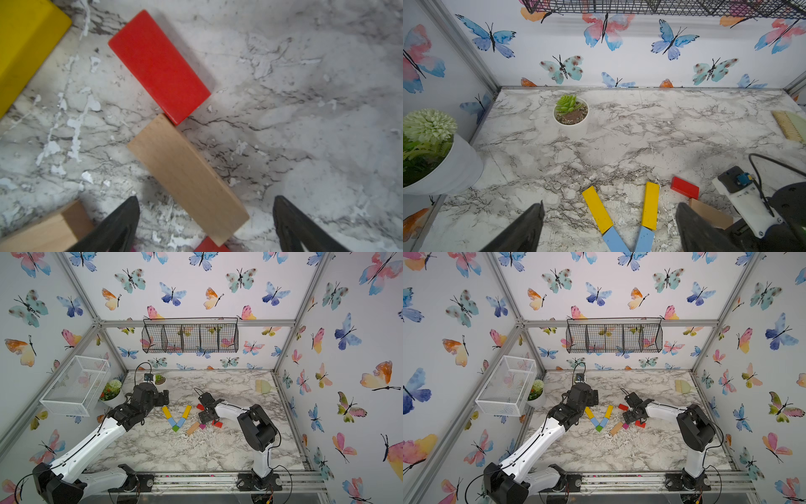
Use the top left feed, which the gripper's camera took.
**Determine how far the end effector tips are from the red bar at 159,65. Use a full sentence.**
Distance from the claw tips to the red bar at 159,65 is estimated at 8.8 cm.

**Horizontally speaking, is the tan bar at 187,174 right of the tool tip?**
No.

